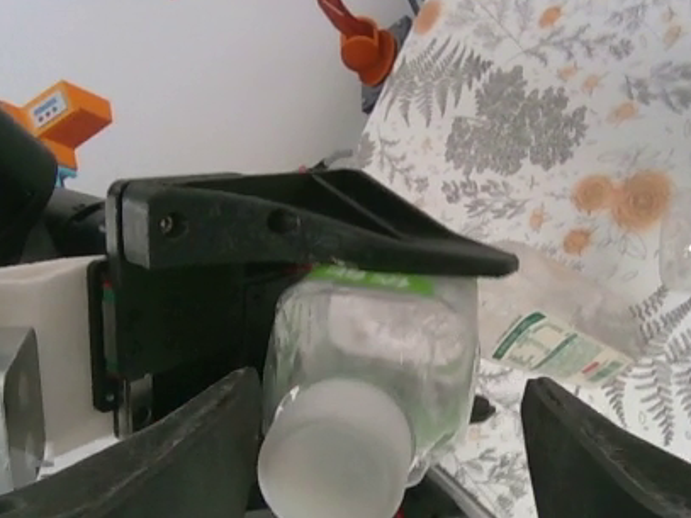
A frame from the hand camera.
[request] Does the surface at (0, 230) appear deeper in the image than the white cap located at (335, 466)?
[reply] Yes
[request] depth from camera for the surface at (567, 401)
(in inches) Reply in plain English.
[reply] Relative to the camera, the surface at (567, 401) sits at a depth of 5 inches.
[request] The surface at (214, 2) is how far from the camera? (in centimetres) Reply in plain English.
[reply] Measured from the camera, the surface at (214, 2) is 71 centimetres away.
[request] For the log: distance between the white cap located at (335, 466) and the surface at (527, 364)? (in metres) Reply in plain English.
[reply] The actual distance between the white cap located at (335, 466) and the surface at (527, 364) is close to 0.26 metres.
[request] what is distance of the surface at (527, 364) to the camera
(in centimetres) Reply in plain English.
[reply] From where the picture was taken, the surface at (527, 364) is about 39 centimetres away.
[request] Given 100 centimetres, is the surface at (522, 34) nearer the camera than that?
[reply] Yes
